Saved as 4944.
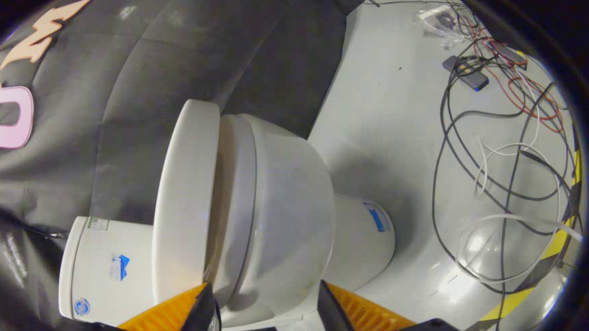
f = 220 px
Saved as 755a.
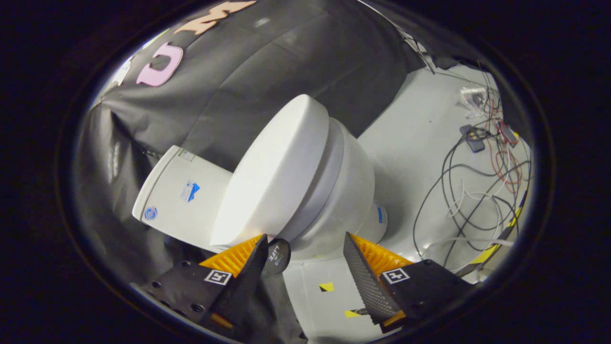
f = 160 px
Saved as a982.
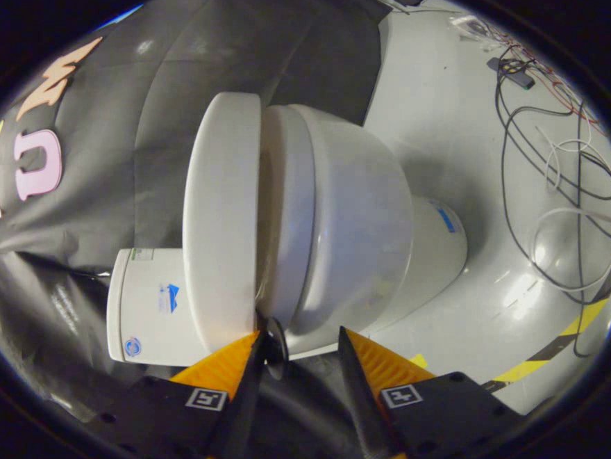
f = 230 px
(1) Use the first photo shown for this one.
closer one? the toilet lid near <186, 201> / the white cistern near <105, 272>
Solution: The toilet lid
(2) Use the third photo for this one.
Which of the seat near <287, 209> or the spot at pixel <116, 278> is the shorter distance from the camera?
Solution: The seat near <287, 209>
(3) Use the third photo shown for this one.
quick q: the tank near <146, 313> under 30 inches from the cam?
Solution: Yes
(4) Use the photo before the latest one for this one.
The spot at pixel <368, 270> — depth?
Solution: 3.1 inches
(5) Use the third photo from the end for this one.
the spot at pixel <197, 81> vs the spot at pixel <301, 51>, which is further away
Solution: The spot at pixel <301, 51>
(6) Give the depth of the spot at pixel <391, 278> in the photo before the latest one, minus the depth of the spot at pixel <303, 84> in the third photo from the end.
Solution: -22.9 inches
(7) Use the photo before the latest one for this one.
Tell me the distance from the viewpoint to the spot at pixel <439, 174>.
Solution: 12.7 inches
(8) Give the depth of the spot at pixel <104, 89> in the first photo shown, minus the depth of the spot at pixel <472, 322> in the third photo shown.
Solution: 4.5 inches
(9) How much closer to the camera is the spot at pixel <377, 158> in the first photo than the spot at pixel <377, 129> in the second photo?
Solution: 5.8 inches
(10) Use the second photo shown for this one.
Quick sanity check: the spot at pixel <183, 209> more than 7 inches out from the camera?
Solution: Yes
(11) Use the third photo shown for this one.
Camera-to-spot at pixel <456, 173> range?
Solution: 13.4 inches
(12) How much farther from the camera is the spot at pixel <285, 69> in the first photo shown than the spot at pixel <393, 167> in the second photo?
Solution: 5.3 inches
